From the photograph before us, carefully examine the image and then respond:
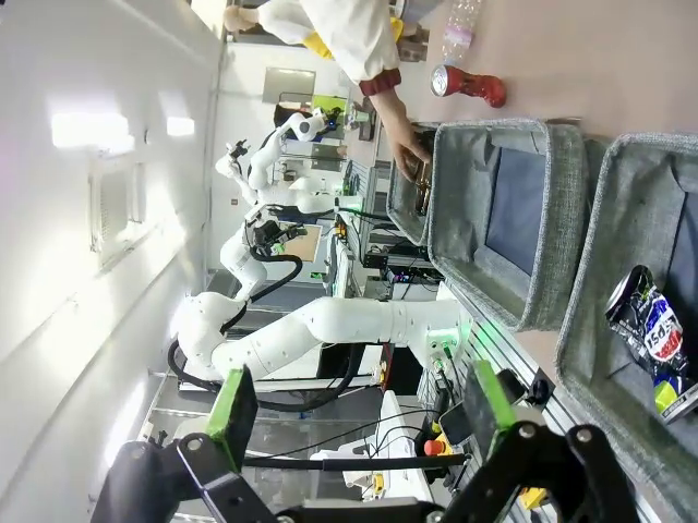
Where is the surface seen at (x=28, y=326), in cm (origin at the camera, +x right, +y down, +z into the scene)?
(-178.1, 31.5, 165.6)

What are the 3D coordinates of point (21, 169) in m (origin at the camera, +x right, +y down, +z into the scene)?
(-1.753, -0.536, 1.528)

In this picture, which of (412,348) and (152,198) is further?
(152,198)

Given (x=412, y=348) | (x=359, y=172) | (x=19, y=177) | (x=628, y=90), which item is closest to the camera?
(x=628, y=90)

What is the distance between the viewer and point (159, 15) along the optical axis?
115.36 inches

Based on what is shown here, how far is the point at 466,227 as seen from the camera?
2.091 feet

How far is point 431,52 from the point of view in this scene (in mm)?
906

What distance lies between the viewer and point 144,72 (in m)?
2.891

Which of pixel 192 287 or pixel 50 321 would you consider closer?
pixel 50 321

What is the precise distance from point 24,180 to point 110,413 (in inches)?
75.61

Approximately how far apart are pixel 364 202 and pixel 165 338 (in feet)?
9.408

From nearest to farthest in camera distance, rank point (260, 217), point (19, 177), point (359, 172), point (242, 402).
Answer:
point (242, 402)
point (260, 217)
point (19, 177)
point (359, 172)

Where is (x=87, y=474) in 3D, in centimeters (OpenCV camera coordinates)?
(-185.6, 145.4, 208.2)

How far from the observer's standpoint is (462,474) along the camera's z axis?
85.6cm

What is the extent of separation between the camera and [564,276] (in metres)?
0.361

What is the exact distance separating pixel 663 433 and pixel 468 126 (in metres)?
0.449

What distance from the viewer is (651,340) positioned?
0.239 m

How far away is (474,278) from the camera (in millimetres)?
554

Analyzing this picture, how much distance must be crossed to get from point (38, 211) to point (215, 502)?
95.35 inches

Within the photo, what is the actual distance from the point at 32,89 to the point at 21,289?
1.102 metres

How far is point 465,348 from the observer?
94.8cm

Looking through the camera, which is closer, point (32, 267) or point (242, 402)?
point (242, 402)

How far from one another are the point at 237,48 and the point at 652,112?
20.420ft
